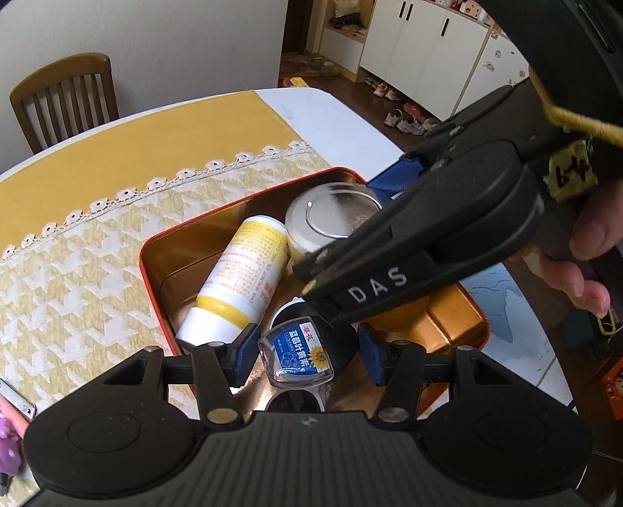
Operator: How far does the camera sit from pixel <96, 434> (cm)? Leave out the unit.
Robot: 4.3
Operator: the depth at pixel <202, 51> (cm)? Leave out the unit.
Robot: 80.5
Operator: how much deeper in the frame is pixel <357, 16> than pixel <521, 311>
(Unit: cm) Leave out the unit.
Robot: 173.9
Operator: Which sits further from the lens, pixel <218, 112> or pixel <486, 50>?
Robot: pixel <486, 50>
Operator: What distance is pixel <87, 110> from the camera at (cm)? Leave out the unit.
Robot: 64.6
